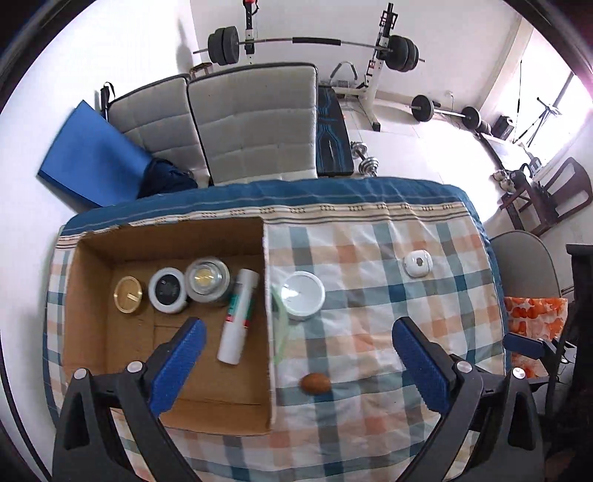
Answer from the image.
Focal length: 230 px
From where the picture was taken, the gold-lidded tin at pixel (128,296) is about 0.290 m away.
The checked tablecloth at pixel (371,426) has a depth from the camera of 0.255 m.
The estimated depth of the silver-lidded jar at pixel (206,280) from the camera is 0.283 m.
From the viewpoint of this photo, the round white container at pixel (303,295) is 0.314 m away.
